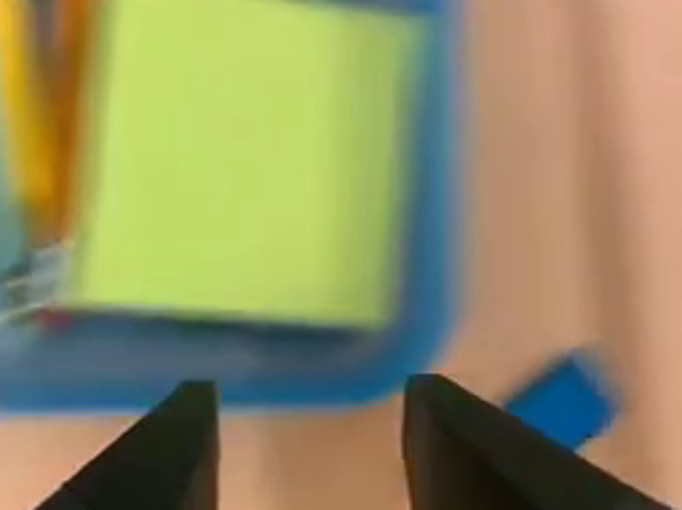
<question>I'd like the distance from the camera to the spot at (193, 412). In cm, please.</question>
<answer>roughly 9.2 cm</answer>
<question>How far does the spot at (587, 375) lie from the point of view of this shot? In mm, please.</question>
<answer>roughly 241 mm</answer>
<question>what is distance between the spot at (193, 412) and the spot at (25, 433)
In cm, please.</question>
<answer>roughly 14.6 cm</answer>
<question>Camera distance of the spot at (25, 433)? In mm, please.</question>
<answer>roughly 218 mm</answer>
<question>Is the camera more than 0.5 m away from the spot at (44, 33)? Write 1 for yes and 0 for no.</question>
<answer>0</answer>
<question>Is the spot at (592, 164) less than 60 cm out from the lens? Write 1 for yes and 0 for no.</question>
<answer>1</answer>
